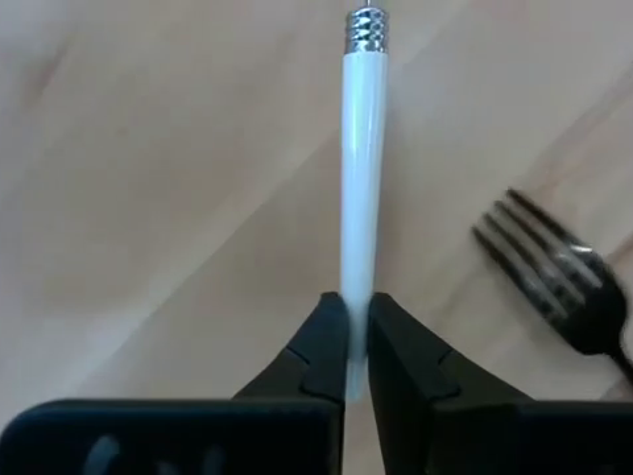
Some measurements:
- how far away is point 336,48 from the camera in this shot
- 104 mm
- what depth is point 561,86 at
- 118 mm
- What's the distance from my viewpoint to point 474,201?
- 121 mm
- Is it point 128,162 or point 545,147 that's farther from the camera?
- point 545,147
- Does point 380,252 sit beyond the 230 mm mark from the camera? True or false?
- false
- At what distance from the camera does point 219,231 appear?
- 109 mm
